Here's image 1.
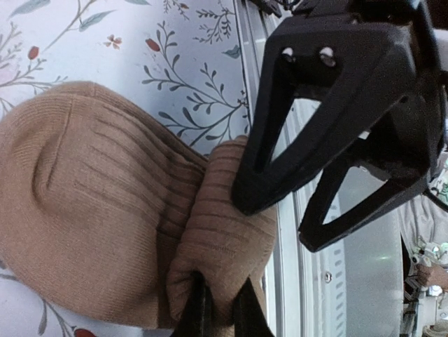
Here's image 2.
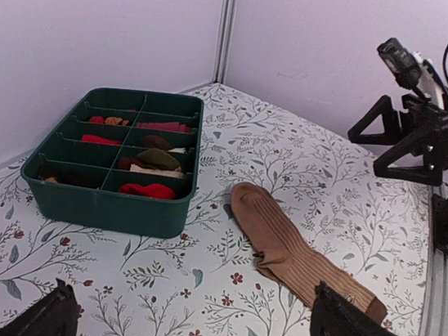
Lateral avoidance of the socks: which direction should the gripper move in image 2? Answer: left
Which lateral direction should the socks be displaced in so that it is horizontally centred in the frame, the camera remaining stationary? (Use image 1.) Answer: right
